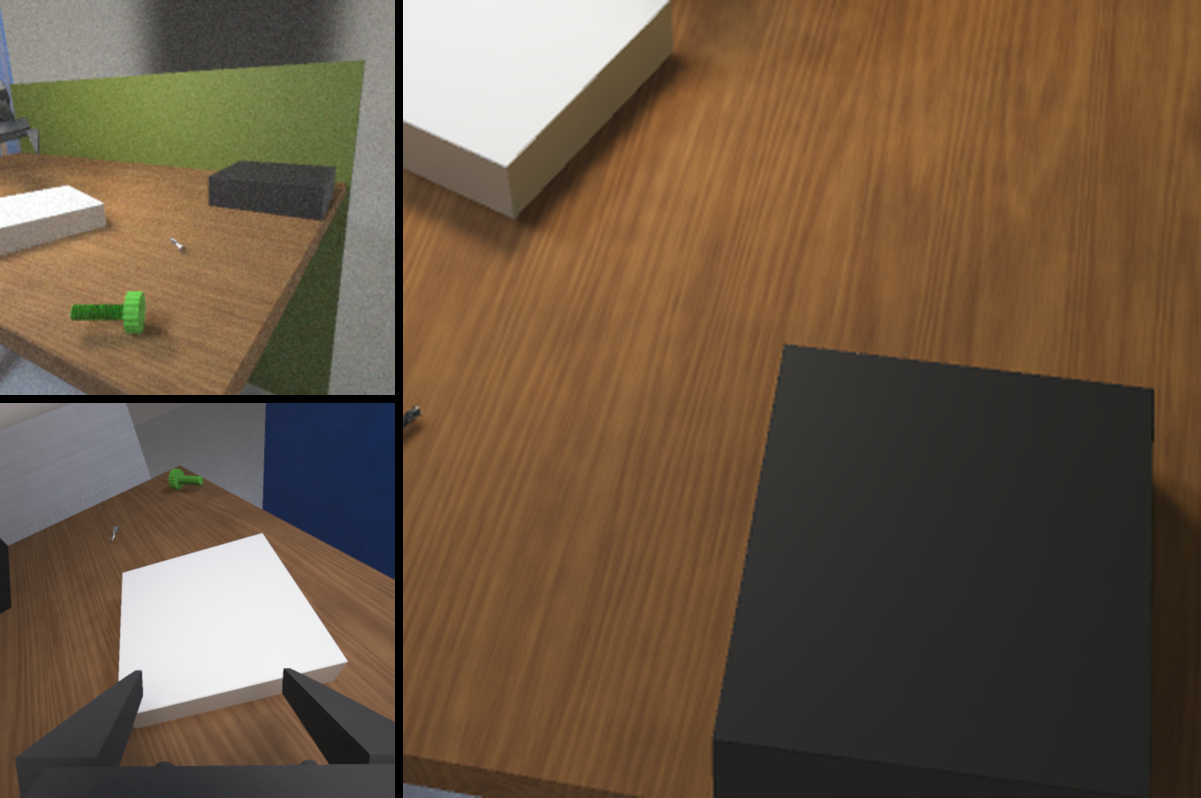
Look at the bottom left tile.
[request] What's the camera depth reading for pixel 251,457, in metres? Number only.
[reply] 2.281
[request] farther from camera: the box at 218,631 or the bolt at 114,533?
[reply] bolt
[request] So how far away from us is pixel 360,654 in this picture, in metres? Number only.
[reply] 0.216
[request] Camera-to-pixel 98,663 range, in metres? Number only.
[reply] 0.261
